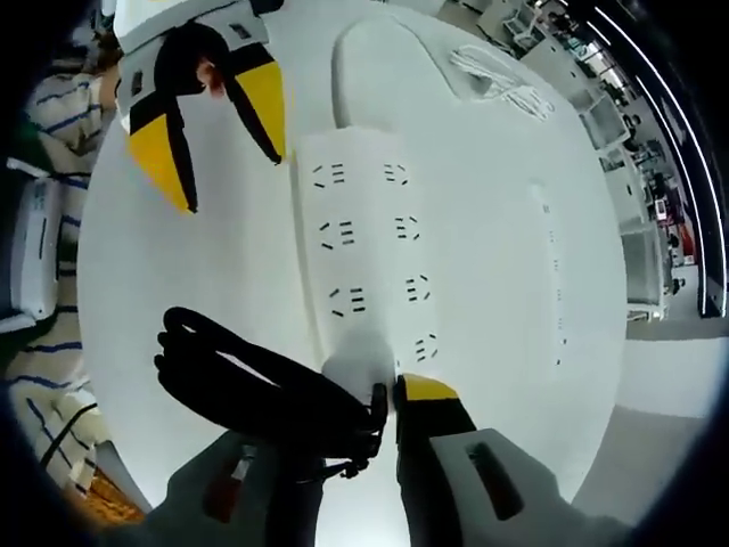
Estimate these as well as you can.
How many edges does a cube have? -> Twelve
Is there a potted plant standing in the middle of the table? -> No, there isn't.
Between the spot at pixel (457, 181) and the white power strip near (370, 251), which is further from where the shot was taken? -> spot at pixel (457, 181)
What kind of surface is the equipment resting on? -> A smooth white table
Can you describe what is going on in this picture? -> A gripper with black and yellow fingertips holds a bundled black cable over a white table, where a white power strip with two rows of sockets lies. Another gripper with black and yellow fingers reaches in from the upper left, and a white cable is coiled near the far edge. Someone in striped clothing is partly visible at the left.
